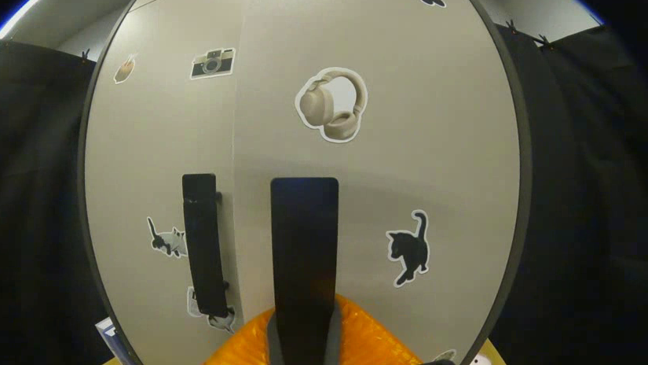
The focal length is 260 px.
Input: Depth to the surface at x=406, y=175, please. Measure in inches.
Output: 6.3
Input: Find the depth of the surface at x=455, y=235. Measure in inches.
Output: 6.6
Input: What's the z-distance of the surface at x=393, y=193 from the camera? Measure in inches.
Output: 6.3
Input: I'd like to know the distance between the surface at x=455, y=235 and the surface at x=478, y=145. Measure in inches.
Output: 3.1
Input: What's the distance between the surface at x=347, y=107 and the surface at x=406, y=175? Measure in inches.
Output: 2.4
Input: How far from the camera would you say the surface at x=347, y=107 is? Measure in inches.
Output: 6.0
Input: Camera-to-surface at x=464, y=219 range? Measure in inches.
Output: 6.6
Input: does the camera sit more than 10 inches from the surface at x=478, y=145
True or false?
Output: False
